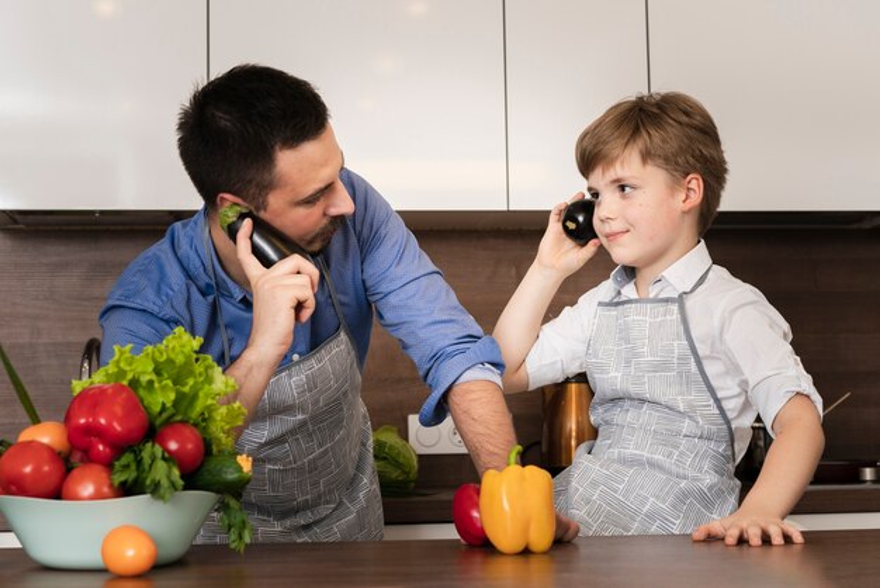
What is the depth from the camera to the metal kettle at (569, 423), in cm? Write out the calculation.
Edges: (567, 379), (567, 467)
Actual span parallel to the image plane ≈ 19.3 cm
Apparent span = 467 − 379 = 88 px
Focal length ≈ 1200 px
Depth = focal length × actual span / apparent span = 1200 × 19.3 / 88 = 263.2 cm
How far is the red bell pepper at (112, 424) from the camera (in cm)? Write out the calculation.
Edges: (64, 424), (149, 424)
Actual span parallel to the image plane ≈ 7.8 cm
Apparent span = 149 − 64 = 85 px
Depth = focal length × actual span / apparent span = 1200 × 7.8 / 85 = 110.1 cm
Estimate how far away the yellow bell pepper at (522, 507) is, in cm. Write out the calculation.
Edges: (517, 445), (517, 554)
Actual span parallel to the image plane ≈ 11.7 cm
Apparent span = 554 − 445 = 109 px
Depth = focal length × actual span / apparent span = 1200 × 11.7 / 109 = 128.8 cm
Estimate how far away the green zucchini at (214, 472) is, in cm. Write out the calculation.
Edges: (187, 476), (247, 485)
Actual span parallel to the image plane ≈ 5.9 cm
Apparent span = √((247 − 187)² + (485 − 476)²) = 61 px
Depth = focal length × actual span / apparent span = 1200 × 5.9 / 61 = 116.1 cm
